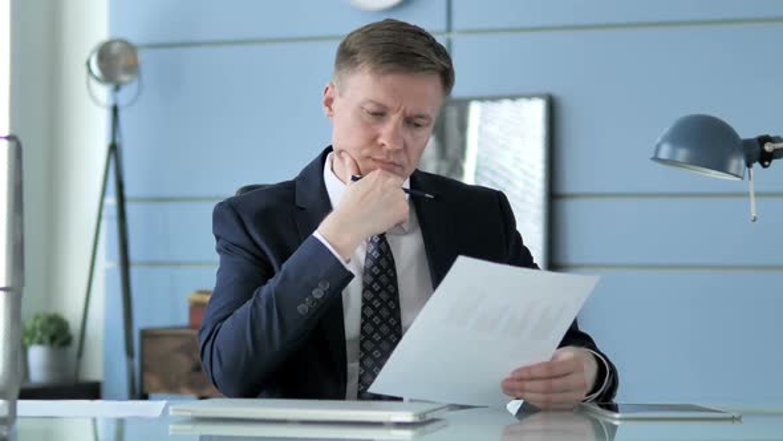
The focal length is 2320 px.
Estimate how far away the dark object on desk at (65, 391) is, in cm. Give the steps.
Edges: (20, 390), (101, 390)
True size ≈ 20.1 cm
Apparent size = 101 - 20 = 81 px
Distance from the camera = focal length × true size / apparent size = 2320 × 20.1 / 81 = 575.7 cm
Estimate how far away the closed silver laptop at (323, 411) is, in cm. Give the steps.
Edges: (168, 407), (435, 413)
True size ≈ 30.9 cm
Apparent size = √((435 - 168)² + (413 - 407)²) = 267 px
Distance from the camera = focal length × true size / apparent size = 2320 × 30.9 / 267 = 268.5 cm
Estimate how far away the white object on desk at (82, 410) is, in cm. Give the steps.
Edges: (16, 408), (166, 408)
True size ≈ 18.7 cm
Apparent size = 166 - 16 = 150 px
Distance from the camera = focal length × true size / apparent size = 2320 × 18.7 / 150 = 289.2 cm
